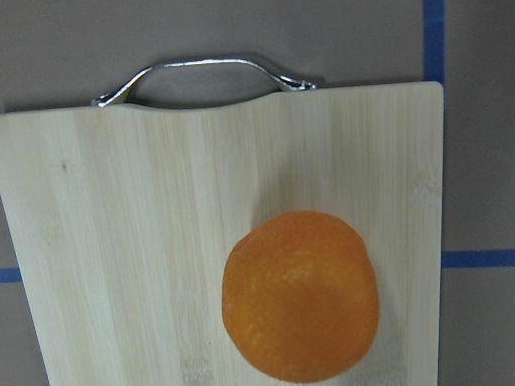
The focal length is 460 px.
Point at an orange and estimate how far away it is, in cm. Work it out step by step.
Location: (302, 297)
Edge pixels: (221, 297), (378, 297)
Span in pixels = 378 - 221 = 157 px
Actual span ≈ 6.6 cm
Distance = focal length · actual span / span in pixels = 460 · 6.6 / 157 = 19.3 cm
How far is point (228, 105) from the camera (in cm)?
23.5
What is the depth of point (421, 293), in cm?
24.9
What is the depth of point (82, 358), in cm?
29.1
